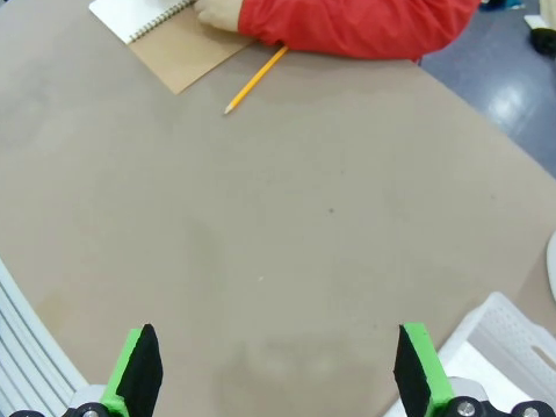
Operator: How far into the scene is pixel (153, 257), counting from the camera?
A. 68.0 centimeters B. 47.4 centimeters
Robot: B
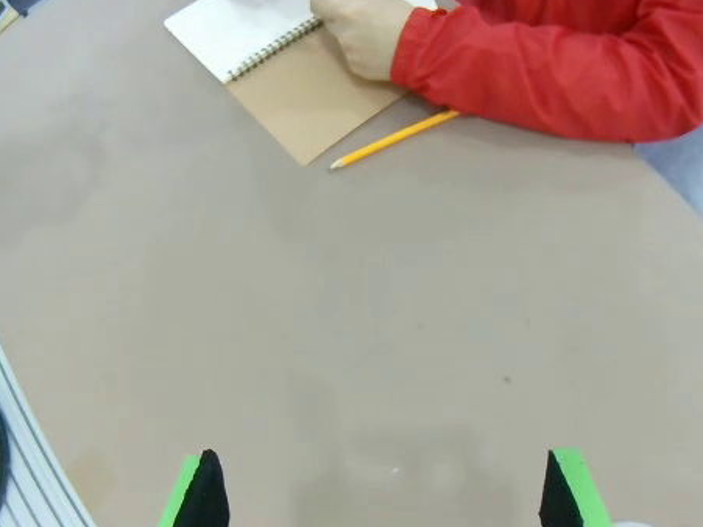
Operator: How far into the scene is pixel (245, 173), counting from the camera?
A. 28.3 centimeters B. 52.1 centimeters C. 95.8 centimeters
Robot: B
